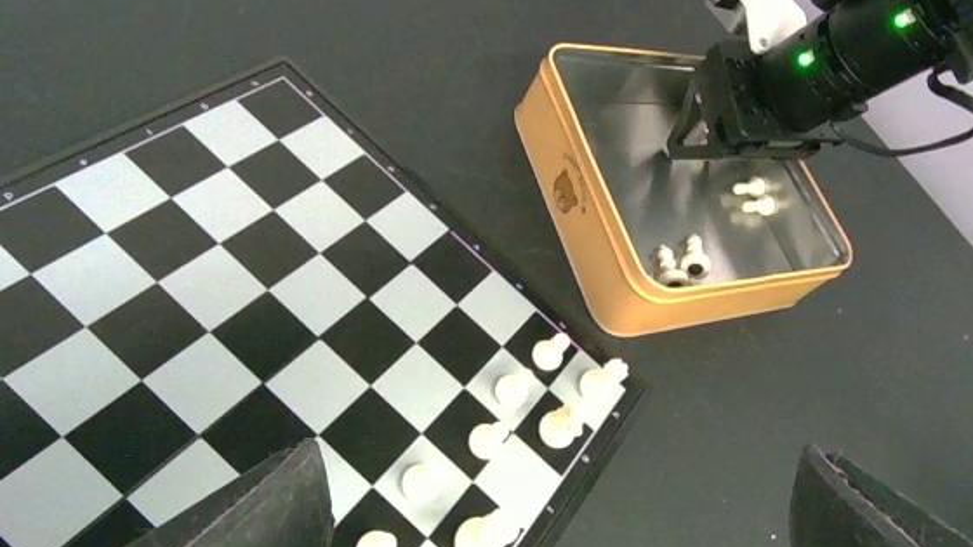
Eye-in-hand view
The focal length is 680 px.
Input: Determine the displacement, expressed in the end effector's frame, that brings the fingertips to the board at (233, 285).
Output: left: 150 mm, then down: 73 mm, then forward: 194 mm
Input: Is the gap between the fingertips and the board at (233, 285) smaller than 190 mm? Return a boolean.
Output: false
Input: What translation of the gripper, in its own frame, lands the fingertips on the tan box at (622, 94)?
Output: right: 40 mm, then down: 40 mm, then forward: 436 mm
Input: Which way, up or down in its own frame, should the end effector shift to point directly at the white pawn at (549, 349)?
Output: down
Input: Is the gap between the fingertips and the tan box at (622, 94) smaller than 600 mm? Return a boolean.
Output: true
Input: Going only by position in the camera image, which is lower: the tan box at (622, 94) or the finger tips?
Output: the finger tips
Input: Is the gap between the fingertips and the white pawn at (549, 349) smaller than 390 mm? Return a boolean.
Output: true
